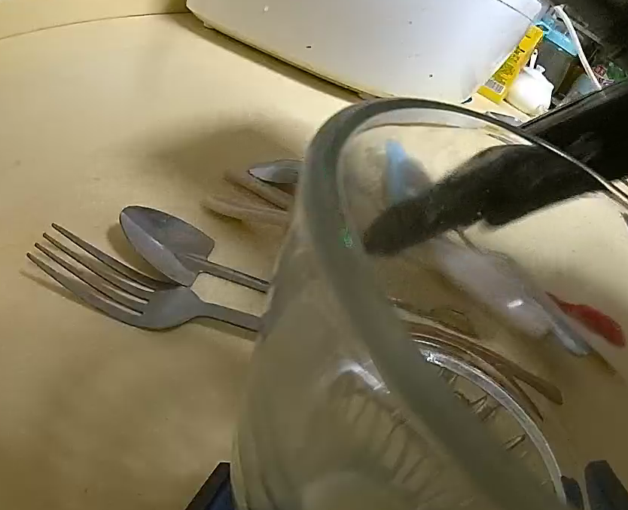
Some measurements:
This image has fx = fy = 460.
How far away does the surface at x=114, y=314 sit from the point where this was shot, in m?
Maybe 0.150 metres.
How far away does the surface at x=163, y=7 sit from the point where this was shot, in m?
Maybe 0.444 metres.
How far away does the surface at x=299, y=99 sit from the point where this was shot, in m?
Maybe 0.352 metres.
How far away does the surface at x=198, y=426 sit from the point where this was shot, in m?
Maybe 0.128 metres.
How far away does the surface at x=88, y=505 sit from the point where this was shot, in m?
Maybe 0.100 metres.
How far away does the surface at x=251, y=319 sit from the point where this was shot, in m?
Maybe 0.168 metres.
